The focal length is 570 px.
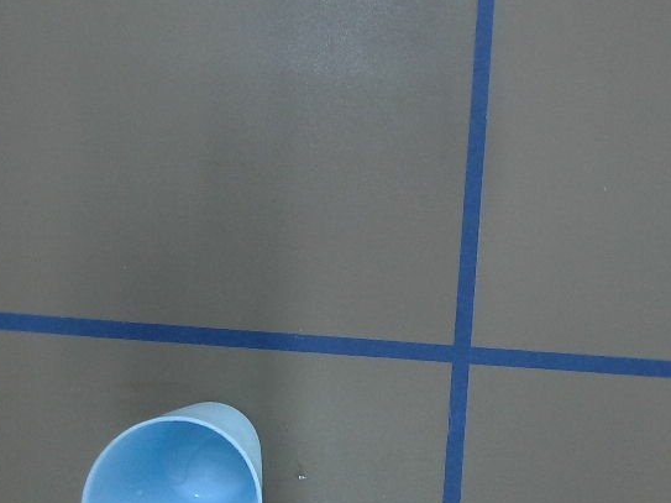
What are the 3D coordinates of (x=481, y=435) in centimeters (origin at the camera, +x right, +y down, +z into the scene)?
(8.4, 10.6, 32.9)

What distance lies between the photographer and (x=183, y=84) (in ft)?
1.081

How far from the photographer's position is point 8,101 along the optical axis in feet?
1.074

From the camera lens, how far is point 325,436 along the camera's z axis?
0.327 m

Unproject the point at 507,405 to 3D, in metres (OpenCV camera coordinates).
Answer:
(0.099, 0.089, 0.330)

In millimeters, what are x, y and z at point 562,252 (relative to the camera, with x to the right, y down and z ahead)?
(133, 1, 332)

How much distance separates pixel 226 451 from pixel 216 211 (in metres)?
0.136

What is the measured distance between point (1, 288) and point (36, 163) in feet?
0.242

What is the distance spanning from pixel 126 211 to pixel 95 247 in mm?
27

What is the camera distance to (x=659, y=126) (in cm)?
33.5

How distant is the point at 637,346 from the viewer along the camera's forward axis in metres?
0.332

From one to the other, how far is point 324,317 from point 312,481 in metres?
0.093

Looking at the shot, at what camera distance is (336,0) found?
332 mm

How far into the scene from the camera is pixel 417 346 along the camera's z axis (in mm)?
329

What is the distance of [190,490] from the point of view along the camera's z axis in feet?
1.063

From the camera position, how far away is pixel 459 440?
32.9 cm

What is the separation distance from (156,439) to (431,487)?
15.6 cm

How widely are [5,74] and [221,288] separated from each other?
176 millimetres
